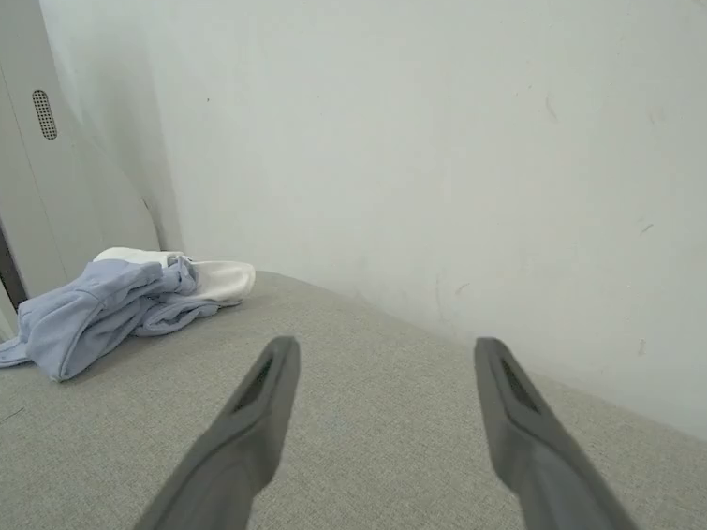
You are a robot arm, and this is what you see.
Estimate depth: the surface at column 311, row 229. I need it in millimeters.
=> 787 mm
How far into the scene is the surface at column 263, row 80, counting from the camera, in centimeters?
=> 75 cm
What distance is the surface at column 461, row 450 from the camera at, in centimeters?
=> 30 cm
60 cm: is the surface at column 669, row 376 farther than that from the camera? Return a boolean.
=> false
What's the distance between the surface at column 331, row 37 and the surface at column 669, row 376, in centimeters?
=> 58 cm
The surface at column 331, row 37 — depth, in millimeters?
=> 633 mm
